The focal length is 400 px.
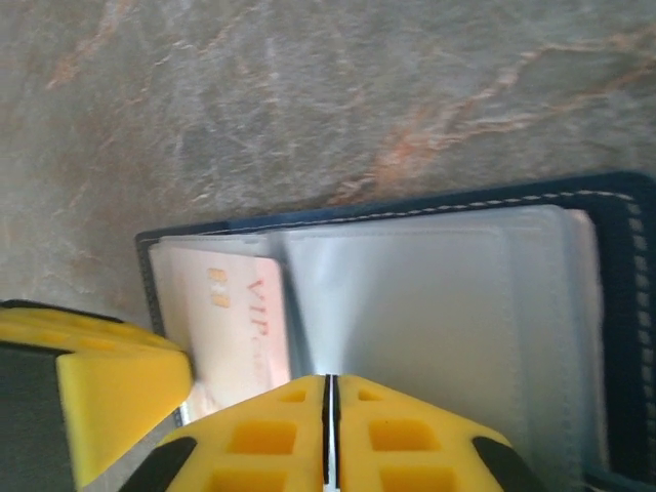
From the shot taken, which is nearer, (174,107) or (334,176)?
(334,176)

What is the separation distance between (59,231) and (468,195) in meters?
0.219

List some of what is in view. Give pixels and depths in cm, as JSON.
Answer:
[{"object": "card holder", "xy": [626, 286], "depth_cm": 6.4}]

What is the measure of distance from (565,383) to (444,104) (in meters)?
0.056

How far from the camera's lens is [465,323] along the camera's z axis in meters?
0.080

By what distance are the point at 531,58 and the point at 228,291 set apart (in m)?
0.093

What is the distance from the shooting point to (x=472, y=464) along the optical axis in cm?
5.6

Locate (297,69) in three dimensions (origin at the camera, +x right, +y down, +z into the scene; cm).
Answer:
(-0.8, -4.2, 9.6)

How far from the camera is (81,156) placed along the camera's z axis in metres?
0.178

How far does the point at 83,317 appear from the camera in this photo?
5.64 inches

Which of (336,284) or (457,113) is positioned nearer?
(457,113)

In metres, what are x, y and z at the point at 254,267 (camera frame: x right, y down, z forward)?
(-0.021, 0.007, 0.107)

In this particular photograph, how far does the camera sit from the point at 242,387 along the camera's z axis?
0.398ft

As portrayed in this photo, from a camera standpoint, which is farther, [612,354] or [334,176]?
[334,176]

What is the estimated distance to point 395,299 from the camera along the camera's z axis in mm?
88

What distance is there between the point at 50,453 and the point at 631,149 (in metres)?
0.142

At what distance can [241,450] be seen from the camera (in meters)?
0.069

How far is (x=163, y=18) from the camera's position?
123mm
